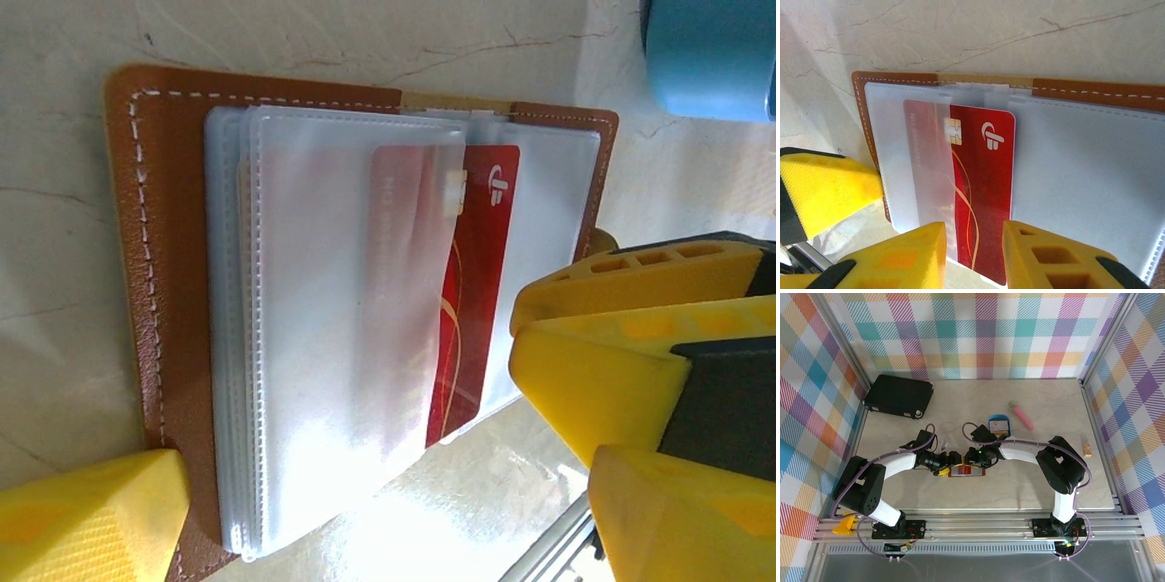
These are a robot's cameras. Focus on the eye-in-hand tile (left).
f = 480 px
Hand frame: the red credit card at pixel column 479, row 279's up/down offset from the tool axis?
1.8 cm up.

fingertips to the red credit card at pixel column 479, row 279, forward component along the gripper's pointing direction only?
5.2 cm.

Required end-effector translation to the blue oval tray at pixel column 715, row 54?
11.4 cm right; 7.5 cm up; 11.2 cm forward.

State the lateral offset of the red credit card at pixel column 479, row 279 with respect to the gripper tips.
2.6 cm right.

